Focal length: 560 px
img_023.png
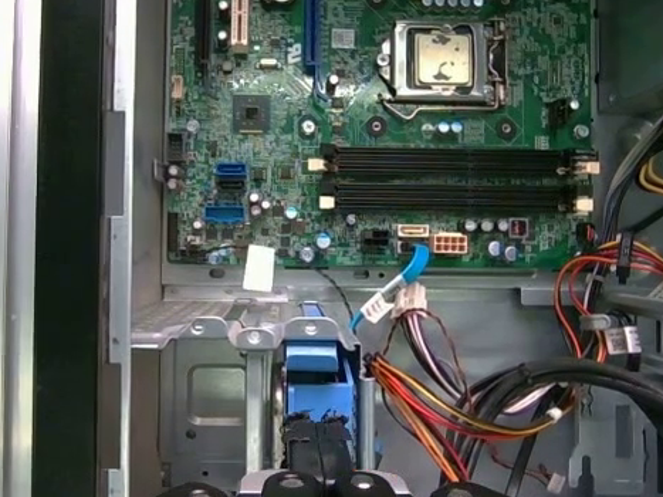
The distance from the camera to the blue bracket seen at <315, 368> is 18 cm.
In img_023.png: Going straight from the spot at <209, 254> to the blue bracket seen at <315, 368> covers 16 cm.
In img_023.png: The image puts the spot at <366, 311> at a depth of 28 cm.
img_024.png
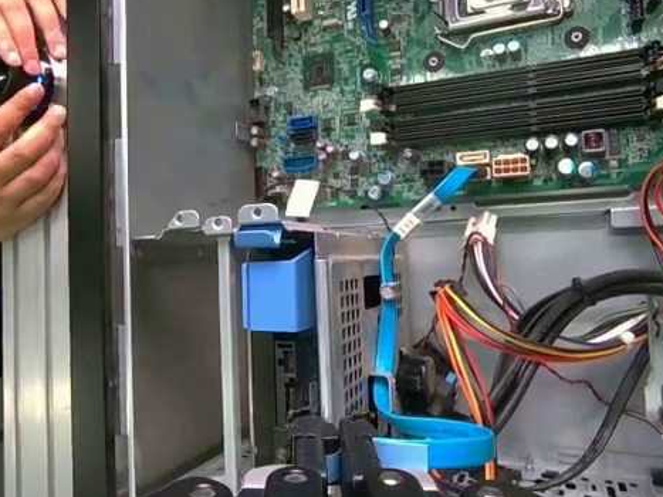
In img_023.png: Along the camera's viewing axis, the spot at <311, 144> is 32 cm out.
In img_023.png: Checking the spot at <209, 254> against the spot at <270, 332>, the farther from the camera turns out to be the spot at <209, 254>.
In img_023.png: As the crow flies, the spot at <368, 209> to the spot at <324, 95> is 7 cm.
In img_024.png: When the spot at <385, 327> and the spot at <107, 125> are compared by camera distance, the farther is the spot at <385, 327>.
